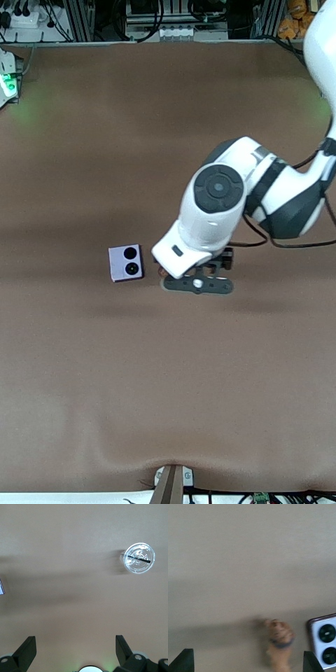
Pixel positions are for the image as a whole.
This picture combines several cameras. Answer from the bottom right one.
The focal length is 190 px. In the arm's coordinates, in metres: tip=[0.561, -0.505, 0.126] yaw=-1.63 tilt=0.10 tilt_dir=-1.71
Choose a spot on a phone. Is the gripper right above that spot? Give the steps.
Phone: at (334, 638)
Going straight down, the gripper lands at: (246, 623)
Gap right in the picture ≈ 0.140 m
Gap up in the picture ≈ -0.029 m
Picture right, in the arm's axes = (cos(yaw), sin(yaw)) = (cos(-1.63), sin(-1.63)) = (-0.059, -0.998)
Picture up, in the arm's axes = (-sin(yaw), cos(yaw)) = (0.998, -0.059)
Move = gap right × picture right + gap up × picture up = 0.140 × (-0.059, -0.998) + (-0.029) × (0.998, -0.059) = (-0.037, -0.138) m
Target = tip + move = (0.561, -0.505) + (-0.037, -0.138) = (0.524, -0.643) m
Length of the move = √((-0.037)² + (-0.138)²) = 0.143 m
Lined up (within 0.02 m)? 0.143 ≥ 0.02, so no
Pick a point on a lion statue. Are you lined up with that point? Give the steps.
Lion statue: at (279, 649)
Going straight down, the gripper lands at: (246, 623)
Gap right in the picture ≈ 0.043 m
Gap up in the picture ≈ -0.027 m
Picture right, in the arm's axes = (cos(yaw), sin(yaw)) = (cos(-1.63), sin(-1.63)) = (-0.059, -0.998)
Picture up, in the arm's axes = (-sin(yaw), cos(yaw)) = (0.998, -0.059)
Move = gap right × picture right + gap up × picture up = 0.043 × (-0.059, -0.998) + (-0.027) × (0.998, -0.059) = (-0.029, -0.041) m
Target = tip + move = (0.561, -0.505) + (-0.029, -0.041) = (0.532, -0.546) m
Length of the move = √((-0.029)² + (-0.041)²) = 0.050 m
Lined up (within 0.02 m)? 0.050 ≥ 0.02, so no
